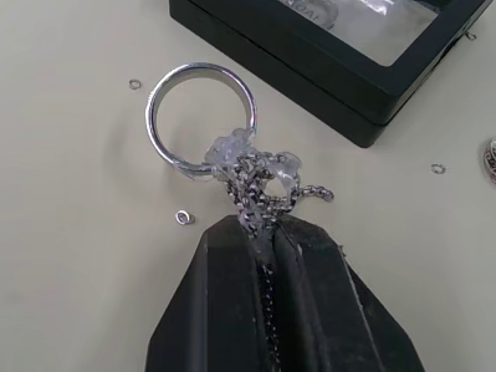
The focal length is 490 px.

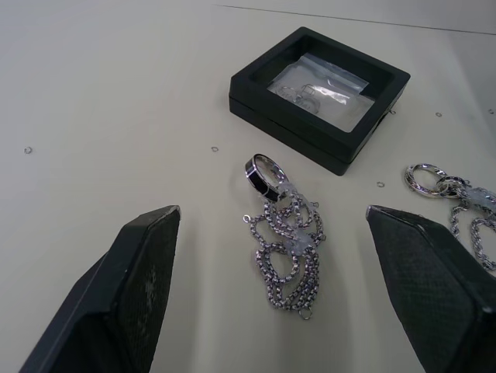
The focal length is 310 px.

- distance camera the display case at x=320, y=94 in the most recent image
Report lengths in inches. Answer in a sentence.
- The depth is 6.6 in.
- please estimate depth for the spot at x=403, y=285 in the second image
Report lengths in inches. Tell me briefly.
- Estimated at 3.1 in.
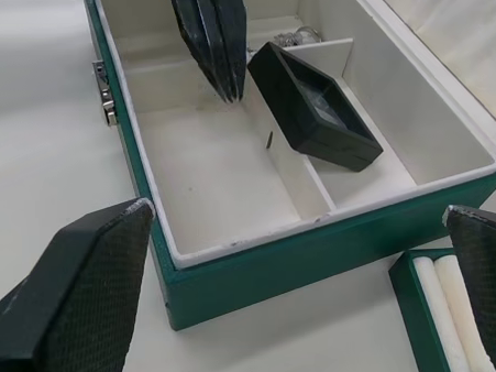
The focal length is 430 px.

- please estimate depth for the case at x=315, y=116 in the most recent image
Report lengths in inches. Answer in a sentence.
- It's about 8.5 in away.
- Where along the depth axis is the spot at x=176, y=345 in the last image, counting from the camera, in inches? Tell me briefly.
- Close to 8.0 in.
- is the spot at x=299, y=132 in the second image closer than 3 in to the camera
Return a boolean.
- False
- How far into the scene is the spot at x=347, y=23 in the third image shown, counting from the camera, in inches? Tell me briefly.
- Estimated at 11.5 in.
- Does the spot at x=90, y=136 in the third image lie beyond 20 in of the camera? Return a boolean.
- False
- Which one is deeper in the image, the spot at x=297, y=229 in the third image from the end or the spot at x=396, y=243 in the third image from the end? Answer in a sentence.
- That would be the spot at x=396, y=243 in the third image from the end.
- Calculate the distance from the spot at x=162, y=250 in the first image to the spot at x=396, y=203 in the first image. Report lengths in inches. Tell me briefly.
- Approximately 2.3 in.
